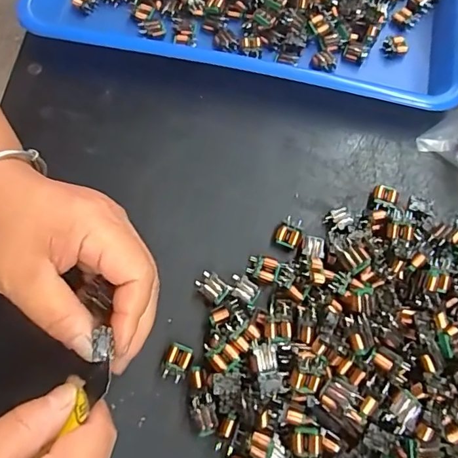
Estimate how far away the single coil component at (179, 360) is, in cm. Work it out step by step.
Edge pixels: (179, 343), (164, 379)
Physical size ≈ 2.3 cm
Apparent size = √((179 − 164)² + (379 − 343)²) = 39 px
Focal length ≈ 470 px
Depth = focal length × physical size / apparent size = 470 × 2.3 / 39 = 27.7 cm
